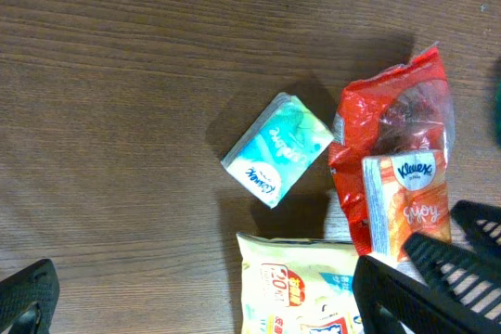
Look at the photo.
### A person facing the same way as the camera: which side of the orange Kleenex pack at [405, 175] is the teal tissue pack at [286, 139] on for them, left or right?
left

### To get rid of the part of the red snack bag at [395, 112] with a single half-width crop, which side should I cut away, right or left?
right

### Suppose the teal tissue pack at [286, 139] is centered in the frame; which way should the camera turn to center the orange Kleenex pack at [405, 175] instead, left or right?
right

